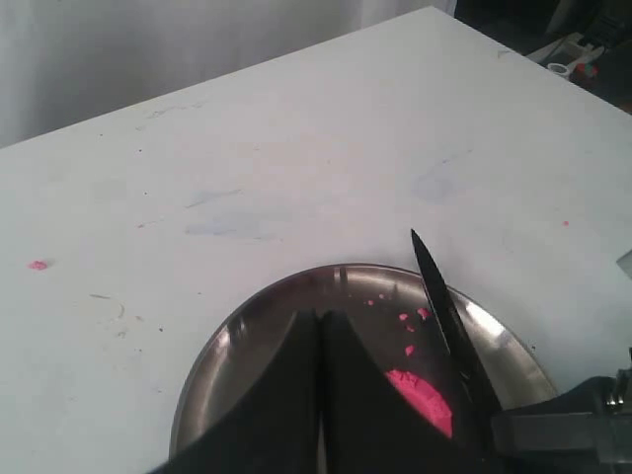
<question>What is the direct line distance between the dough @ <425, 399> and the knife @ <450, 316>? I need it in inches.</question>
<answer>2.8 inches.</answer>
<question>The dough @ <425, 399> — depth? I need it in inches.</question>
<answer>13.3 inches.</answer>
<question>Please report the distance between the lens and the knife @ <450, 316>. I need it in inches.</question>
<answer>15.0 inches.</answer>
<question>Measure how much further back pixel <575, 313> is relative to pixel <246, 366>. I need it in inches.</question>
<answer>2.5 inches.</answer>
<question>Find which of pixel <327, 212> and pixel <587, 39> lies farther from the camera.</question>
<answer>Pixel <587, 39>.</answer>
